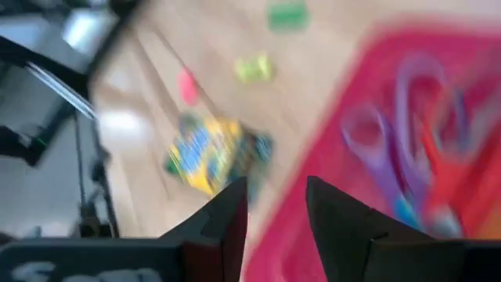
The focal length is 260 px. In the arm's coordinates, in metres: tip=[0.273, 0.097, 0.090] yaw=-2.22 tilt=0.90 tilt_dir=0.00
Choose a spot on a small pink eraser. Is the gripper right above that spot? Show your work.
Small pink eraser: at (186, 81)
Where the gripper would land: (352, 202)
Gap right in the image ≈ -0.208 m
Gap up in the image ≈ 0.178 m
Image right, in the arm's axes = (cos(yaw), sin(yaw)) = (cos(-2.22), sin(-2.22)) = (-0.605, -0.797)
Image up, in the arm's axes = (-sin(yaw), cos(yaw)) = (0.797, -0.605)
Move = gap right × image right + gap up × image up = -0.208 × (-0.605, -0.797) + 0.178 × (0.797, -0.605) = (0.268, 0.058) m
New position = tip + move = (0.273, 0.097) + (0.268, 0.058) = (0.541, 0.155) m
Distance to move = √(0.268² + 0.058²) = 0.274 m
Lined up (within 0.02 m)? 0.274 ≥ 0.02, so no
